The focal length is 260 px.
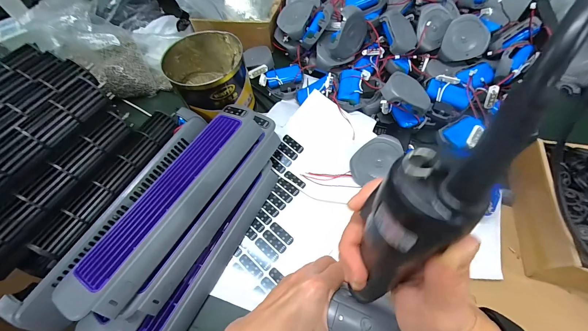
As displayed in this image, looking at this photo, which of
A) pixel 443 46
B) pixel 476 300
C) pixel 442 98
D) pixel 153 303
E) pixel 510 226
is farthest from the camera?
pixel 443 46

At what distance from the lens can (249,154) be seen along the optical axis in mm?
372

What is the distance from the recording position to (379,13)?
46.3 cm

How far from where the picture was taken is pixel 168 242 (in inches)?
11.59

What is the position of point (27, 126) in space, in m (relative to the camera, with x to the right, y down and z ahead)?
(-0.293, -0.043, 0.289)

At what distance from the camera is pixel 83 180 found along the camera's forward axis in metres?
0.319

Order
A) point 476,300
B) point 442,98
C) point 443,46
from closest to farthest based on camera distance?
point 476,300
point 442,98
point 443,46

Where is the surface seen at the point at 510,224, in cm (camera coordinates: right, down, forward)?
(29.4, 8.0, 35.6)

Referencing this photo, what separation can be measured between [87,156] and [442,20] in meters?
0.599

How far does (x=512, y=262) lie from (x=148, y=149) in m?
0.503

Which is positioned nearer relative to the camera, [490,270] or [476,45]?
[490,270]

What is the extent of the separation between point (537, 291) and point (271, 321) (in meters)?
0.320

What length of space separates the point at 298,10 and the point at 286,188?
0.336 meters

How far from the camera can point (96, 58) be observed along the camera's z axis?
464 millimetres

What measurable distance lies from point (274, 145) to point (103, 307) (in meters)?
0.272

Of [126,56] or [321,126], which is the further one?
[126,56]

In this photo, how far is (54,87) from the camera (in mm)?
325

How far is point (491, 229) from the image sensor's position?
35.0 centimetres

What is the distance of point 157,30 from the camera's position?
0.572 metres

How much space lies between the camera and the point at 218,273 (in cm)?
34.3

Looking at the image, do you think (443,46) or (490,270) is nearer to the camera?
(490,270)

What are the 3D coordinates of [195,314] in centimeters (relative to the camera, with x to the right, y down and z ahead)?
(-12.0, 18.1, 32.1)

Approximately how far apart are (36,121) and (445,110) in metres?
0.539
